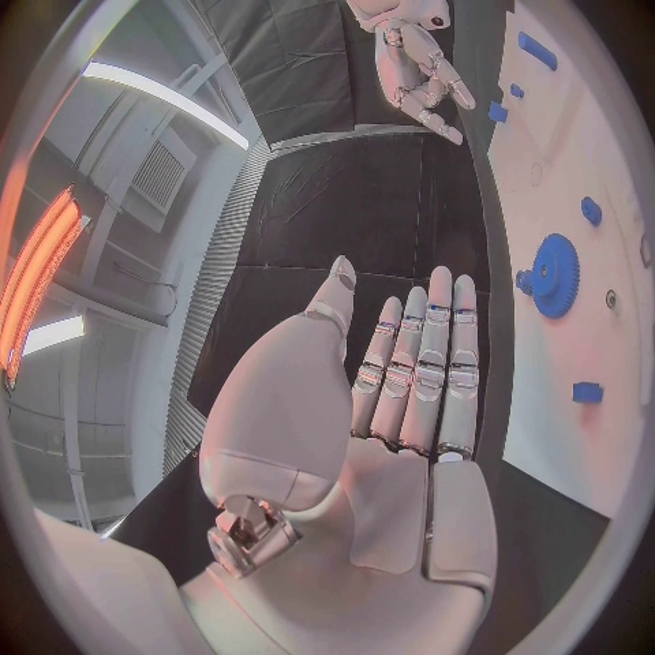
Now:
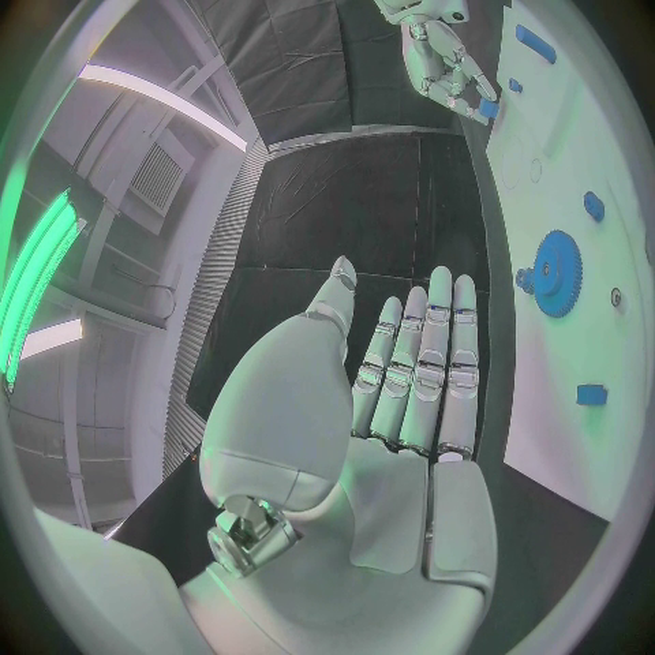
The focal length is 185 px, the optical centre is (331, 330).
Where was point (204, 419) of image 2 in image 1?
[204, 416]
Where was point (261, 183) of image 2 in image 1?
[263, 182]
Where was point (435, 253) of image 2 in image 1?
[436, 253]
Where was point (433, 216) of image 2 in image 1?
[434, 217]
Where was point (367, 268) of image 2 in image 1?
[368, 267]
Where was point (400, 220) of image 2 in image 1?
[401, 220]
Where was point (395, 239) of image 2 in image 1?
[396, 239]
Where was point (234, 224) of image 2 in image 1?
[235, 222]
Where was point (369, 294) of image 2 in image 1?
[369, 293]
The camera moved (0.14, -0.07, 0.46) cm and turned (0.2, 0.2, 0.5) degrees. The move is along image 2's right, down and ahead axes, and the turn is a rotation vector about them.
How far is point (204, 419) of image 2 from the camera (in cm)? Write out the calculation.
Same point in image 1: (204, 416)
Lens distortion: too large to triangulate
Depth ≈ 79.4 cm
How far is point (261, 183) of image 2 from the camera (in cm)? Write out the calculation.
Same point in image 1: (263, 182)
Lens distortion: too large to triangulate
Depth ≈ 109.1 cm
